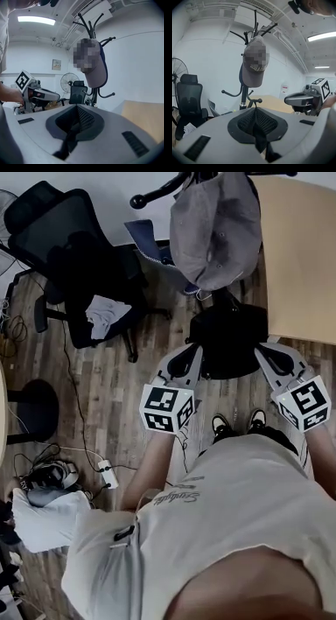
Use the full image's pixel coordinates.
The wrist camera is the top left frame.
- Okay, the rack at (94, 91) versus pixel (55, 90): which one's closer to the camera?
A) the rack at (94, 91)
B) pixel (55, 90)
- A
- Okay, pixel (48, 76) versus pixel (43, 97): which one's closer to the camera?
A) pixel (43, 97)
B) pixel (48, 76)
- A
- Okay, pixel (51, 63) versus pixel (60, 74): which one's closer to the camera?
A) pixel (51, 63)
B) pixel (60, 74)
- A
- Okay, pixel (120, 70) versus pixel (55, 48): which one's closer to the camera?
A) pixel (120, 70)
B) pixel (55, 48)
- A
